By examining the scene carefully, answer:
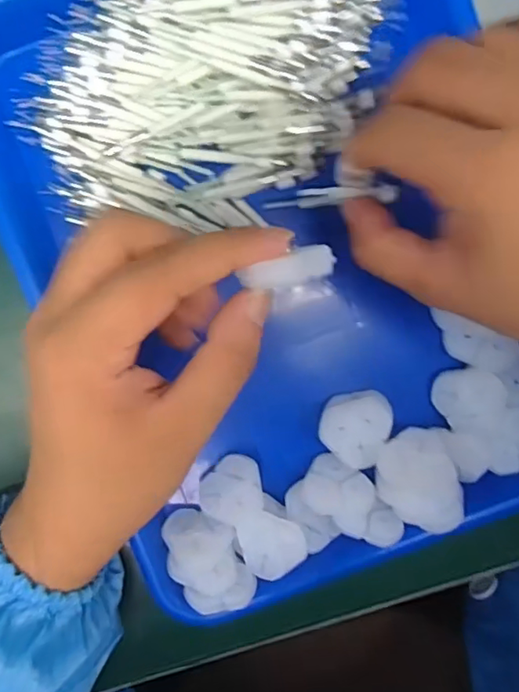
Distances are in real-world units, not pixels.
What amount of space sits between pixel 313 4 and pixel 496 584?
0.34m

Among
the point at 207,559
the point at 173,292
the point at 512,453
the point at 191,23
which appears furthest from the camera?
the point at 512,453

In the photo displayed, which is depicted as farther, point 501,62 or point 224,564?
point 224,564

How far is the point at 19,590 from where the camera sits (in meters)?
0.22

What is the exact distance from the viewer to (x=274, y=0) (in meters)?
0.26

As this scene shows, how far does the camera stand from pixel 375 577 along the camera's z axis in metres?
0.36

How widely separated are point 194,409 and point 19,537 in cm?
9.6

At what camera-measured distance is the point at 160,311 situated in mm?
190

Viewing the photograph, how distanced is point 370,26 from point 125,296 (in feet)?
0.66

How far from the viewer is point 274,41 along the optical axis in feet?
0.86

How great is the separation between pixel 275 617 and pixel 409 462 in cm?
14.1

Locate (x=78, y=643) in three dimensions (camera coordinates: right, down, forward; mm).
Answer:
(-77, 126, 227)

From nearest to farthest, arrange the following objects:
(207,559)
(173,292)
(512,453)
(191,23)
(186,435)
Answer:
(173,292) → (186,435) → (191,23) → (207,559) → (512,453)

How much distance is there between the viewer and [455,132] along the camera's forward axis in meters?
0.21

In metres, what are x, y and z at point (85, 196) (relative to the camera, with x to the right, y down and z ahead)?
(-0.088, -0.075, 0.274)

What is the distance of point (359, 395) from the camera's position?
1.018 ft

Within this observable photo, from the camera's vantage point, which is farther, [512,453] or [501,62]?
[512,453]

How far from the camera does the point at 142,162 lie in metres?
0.27

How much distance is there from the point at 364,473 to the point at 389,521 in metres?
0.03

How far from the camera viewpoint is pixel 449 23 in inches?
11.02

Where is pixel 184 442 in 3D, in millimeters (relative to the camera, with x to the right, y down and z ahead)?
(-29, 37, 212)

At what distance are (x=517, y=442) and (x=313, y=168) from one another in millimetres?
184

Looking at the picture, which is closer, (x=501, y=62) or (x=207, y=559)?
(x=501, y=62)
